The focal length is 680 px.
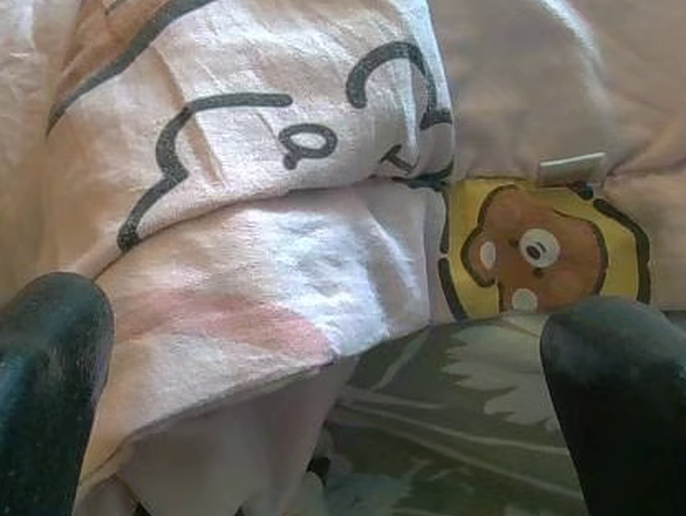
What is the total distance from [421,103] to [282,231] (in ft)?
0.197

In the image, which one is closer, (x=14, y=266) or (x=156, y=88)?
(x=156, y=88)

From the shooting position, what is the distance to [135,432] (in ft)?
0.435

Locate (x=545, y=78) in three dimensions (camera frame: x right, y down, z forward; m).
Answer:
(0.063, -0.056, 0.218)

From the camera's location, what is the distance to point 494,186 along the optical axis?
228mm

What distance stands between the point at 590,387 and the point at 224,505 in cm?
14.4

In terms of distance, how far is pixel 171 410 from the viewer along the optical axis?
0.134 m

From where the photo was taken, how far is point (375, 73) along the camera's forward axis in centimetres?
17.9

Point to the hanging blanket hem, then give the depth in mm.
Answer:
(244, 88), 169 mm

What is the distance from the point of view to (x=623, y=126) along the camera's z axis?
0.724ft

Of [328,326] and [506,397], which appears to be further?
[506,397]

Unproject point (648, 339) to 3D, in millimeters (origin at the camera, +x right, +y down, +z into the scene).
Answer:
(36, 10, 82)

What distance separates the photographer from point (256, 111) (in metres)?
0.167

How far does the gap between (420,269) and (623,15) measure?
0.330 ft

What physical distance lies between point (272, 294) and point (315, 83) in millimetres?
57

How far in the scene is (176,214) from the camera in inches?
5.95

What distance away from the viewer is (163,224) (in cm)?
15.0
